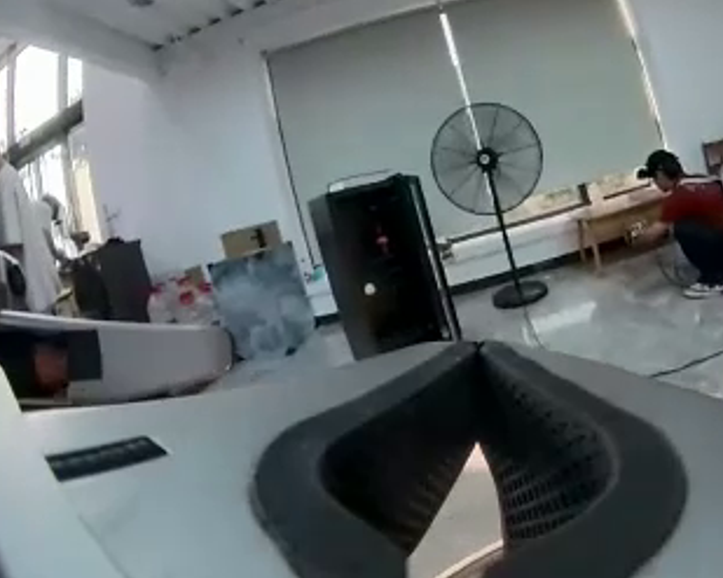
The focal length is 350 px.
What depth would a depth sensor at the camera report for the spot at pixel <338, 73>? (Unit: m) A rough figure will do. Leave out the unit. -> 3.0
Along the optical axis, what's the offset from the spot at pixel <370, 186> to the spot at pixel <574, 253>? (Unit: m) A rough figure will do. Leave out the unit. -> 0.9
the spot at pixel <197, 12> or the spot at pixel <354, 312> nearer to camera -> spot at pixel <354, 312>
